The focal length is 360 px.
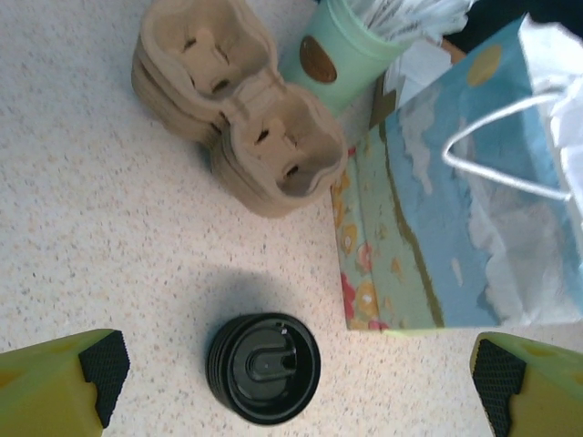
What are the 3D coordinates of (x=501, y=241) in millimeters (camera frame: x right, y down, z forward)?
(140, 16, 235)

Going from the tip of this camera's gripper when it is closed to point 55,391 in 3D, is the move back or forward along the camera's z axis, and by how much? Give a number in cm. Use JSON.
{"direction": "back", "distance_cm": 2.5}

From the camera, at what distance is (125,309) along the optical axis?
12.71 inches

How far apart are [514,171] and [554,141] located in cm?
2.6

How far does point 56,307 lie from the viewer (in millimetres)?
301

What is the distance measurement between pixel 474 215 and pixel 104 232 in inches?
12.55

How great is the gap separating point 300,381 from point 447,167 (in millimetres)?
224

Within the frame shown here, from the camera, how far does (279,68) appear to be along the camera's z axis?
462mm

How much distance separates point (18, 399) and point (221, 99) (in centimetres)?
28.8

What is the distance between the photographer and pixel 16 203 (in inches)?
12.20

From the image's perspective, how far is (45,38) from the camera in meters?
0.36

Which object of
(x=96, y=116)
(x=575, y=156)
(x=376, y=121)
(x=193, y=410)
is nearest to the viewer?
(x=575, y=156)

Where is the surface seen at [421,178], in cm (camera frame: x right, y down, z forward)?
(11.1, -3.4, 30.3)

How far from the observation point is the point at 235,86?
0.32m

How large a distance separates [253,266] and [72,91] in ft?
0.85

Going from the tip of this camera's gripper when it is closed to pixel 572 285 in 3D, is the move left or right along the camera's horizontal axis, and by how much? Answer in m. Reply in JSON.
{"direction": "right", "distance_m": 0.157}

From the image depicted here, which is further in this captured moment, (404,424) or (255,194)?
(404,424)

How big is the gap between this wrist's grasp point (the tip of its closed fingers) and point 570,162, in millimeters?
205

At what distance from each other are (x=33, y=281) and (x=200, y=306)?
0.474 ft

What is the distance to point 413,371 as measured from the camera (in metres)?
0.44

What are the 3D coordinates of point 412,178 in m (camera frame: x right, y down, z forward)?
(0.107, -0.035, 0.314)

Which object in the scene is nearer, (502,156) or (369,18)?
(502,156)

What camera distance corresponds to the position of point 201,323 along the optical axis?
34.8 centimetres

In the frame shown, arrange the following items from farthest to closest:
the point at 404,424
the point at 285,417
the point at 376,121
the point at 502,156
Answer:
the point at 376,121
the point at 404,424
the point at 285,417
the point at 502,156

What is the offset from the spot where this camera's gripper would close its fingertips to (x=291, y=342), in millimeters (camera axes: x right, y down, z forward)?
(-2, 84, 242)

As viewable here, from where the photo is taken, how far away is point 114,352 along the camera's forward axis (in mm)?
89

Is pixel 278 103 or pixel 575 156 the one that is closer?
pixel 575 156
